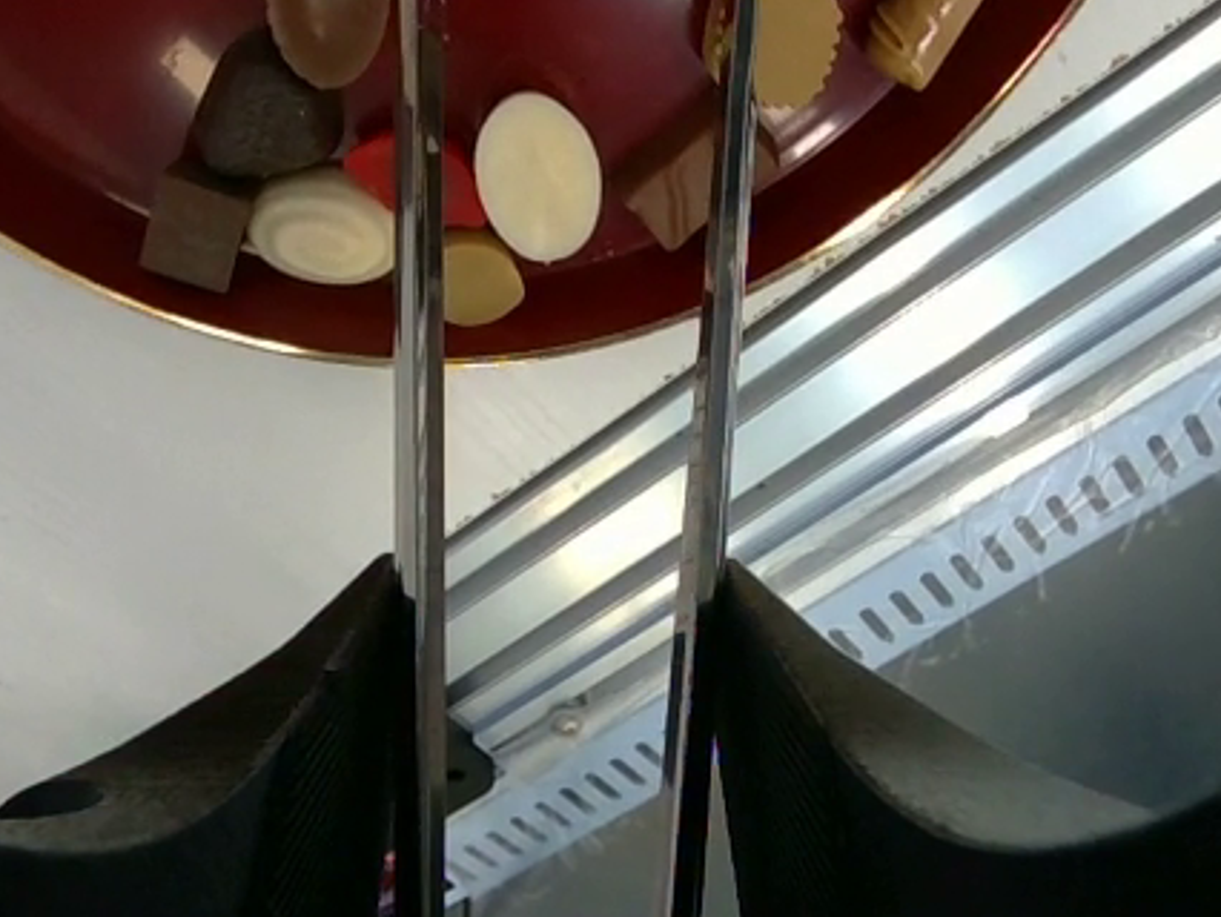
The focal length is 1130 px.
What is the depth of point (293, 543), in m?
0.33
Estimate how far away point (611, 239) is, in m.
0.27
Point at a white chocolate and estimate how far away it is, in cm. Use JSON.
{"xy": [537, 156], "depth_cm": 24.7}
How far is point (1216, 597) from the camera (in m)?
0.36
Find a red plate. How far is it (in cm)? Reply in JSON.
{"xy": [21, 50], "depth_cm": 24.3}
